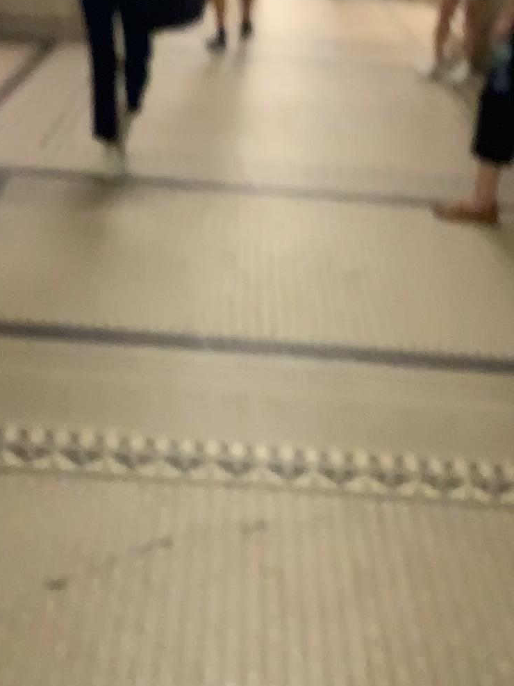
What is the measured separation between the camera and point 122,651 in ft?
7.11

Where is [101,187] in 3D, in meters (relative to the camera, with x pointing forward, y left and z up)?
(4.74, 0.66, 0.66)

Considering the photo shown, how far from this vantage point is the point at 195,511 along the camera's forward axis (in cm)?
263

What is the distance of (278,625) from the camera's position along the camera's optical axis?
2.28 meters

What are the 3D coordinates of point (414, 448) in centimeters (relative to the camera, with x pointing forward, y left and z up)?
(296, -41, -27)

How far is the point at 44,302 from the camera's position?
3.63m

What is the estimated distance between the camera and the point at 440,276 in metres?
4.10

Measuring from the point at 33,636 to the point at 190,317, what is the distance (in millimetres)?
1562

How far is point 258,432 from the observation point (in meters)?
2.98

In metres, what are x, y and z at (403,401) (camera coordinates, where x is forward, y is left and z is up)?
(3.21, -0.41, -0.16)

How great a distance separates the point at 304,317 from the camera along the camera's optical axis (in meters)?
3.66

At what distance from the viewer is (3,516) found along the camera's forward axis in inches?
99.9

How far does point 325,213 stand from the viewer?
15.1 feet
